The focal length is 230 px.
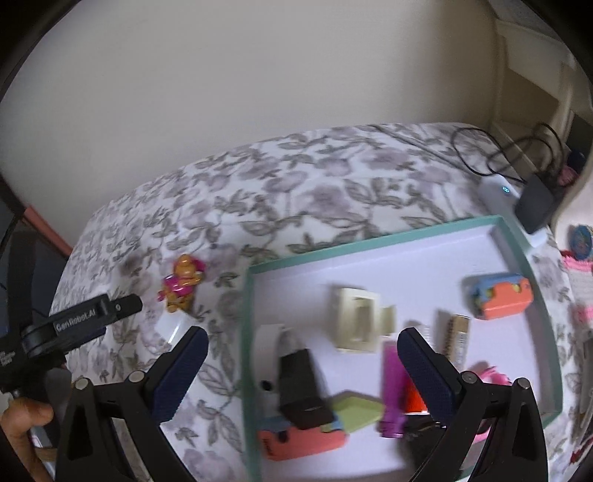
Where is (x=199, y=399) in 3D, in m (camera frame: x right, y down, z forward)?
(-0.110, 0.150, 0.197)

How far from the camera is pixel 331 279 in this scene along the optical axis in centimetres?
23.0

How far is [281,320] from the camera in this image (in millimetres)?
221

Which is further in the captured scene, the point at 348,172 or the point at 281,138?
the point at 281,138

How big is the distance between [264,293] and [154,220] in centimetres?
32.8

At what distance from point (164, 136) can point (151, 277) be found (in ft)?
1.23

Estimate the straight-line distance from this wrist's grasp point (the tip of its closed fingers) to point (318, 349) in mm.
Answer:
82

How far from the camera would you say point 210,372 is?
0.693 ft

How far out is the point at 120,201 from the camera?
54.2 cm

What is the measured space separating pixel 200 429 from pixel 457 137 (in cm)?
58.5

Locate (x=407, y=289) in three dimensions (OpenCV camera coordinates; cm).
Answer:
(10.3, 2.7, 20.3)

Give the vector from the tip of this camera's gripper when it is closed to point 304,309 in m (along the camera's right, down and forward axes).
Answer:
(0.003, 0.010, 0.092)

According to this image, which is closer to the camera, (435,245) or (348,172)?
(435,245)

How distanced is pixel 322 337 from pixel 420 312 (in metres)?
0.10

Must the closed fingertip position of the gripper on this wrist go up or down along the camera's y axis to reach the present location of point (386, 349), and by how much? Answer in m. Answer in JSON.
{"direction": "down", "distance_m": 0.037}

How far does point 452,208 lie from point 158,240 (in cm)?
45.9

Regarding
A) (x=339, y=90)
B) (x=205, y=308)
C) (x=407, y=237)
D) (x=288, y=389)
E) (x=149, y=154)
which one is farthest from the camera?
(x=149, y=154)

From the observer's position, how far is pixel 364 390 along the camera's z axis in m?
0.17

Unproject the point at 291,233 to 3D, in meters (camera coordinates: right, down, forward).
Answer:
(-0.012, -0.034, 0.276)

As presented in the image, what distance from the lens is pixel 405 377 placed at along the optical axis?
0.15 m

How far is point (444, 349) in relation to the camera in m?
0.16

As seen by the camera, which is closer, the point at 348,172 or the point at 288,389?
the point at 288,389

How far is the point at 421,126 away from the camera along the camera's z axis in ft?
1.11

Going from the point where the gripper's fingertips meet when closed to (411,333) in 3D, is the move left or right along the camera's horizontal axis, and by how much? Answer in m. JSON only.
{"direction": "right", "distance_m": 0.050}

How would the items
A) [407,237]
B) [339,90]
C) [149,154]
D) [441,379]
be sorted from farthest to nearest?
[149,154] → [339,90] → [407,237] → [441,379]

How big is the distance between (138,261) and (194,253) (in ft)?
0.50

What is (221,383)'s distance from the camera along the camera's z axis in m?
0.20
